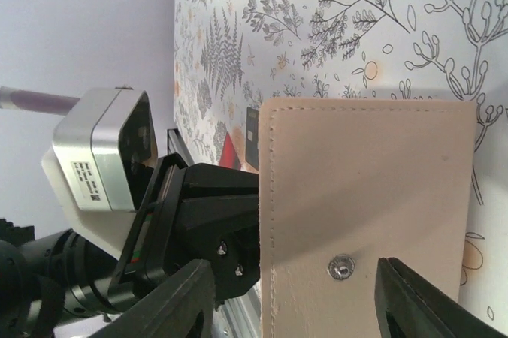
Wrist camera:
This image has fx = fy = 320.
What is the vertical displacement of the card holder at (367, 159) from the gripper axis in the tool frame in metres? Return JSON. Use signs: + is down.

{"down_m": -0.028}

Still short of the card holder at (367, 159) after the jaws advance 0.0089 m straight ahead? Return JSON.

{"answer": true}

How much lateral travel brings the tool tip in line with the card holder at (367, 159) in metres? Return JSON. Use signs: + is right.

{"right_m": 0.021}

